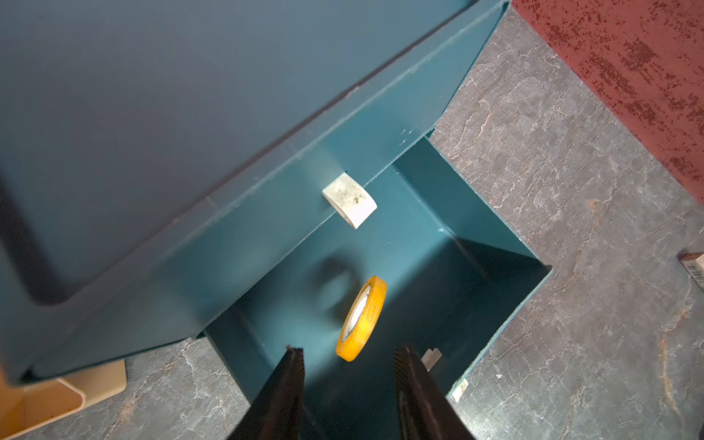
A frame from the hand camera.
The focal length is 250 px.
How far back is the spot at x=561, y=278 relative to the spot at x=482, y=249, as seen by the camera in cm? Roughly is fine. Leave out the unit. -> 10
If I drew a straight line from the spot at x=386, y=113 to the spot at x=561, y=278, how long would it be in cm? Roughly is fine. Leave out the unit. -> 34
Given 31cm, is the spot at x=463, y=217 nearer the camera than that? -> yes
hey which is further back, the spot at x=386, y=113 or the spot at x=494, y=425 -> spot at x=494, y=425
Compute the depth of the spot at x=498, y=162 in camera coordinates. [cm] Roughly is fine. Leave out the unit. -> 34
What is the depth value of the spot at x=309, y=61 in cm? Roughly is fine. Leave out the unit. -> 8
